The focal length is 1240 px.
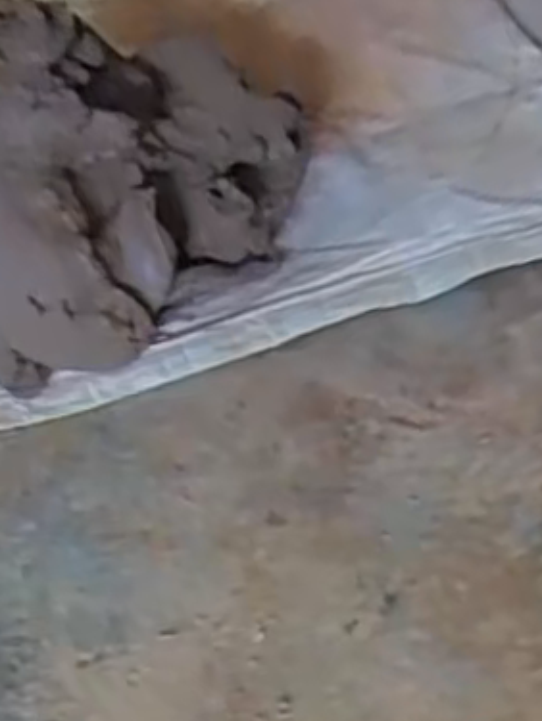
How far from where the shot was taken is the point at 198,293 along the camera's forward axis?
62.3 centimetres

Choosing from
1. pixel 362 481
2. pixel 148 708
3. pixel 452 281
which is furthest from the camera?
pixel 452 281

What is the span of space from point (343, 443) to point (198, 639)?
0.122 metres

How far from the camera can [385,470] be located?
21.67 inches

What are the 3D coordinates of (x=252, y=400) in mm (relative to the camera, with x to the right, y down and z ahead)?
(-9, 19, 586)

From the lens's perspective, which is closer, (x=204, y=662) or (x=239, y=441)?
(x=204, y=662)

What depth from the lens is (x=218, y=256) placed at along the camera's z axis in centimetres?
61.4

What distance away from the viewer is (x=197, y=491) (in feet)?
1.793

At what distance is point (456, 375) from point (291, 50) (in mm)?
271

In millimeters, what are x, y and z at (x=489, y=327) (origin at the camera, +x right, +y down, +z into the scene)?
(107, -16, 610)

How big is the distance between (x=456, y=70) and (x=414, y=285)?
0.194 meters

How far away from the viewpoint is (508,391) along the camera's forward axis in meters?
0.577

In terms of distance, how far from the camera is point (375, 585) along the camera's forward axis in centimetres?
50.1

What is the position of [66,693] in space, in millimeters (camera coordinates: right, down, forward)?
(-81, 130, 475)

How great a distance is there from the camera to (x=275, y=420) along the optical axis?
582 mm

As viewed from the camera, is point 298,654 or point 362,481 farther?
point 362,481

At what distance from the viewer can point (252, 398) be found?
23.12 inches

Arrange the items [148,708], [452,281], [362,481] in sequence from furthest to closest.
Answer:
[452,281] > [362,481] > [148,708]

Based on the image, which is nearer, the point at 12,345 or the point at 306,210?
the point at 12,345

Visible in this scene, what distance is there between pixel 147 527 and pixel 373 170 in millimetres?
267

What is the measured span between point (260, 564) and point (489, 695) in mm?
110

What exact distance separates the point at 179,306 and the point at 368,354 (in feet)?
0.318

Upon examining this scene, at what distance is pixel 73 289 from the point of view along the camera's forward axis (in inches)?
22.31
